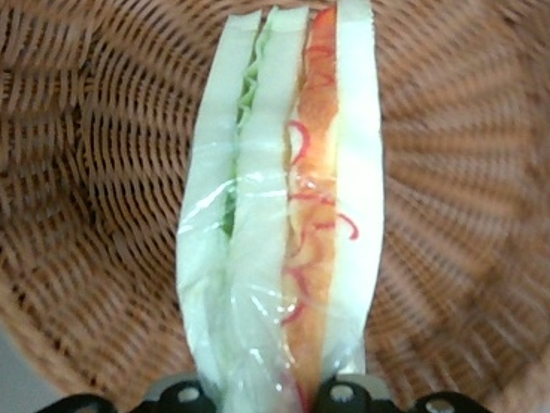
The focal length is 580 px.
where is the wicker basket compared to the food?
the basket is underneath and around the wrapped sandwich.
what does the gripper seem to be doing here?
picking or placing a sandwich
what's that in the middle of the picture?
a sandwich in clear plastic wrap
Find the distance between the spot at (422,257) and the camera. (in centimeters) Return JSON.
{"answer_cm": 27.4}
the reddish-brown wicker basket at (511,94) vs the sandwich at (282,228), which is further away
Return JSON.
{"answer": "reddish-brown wicker basket"}
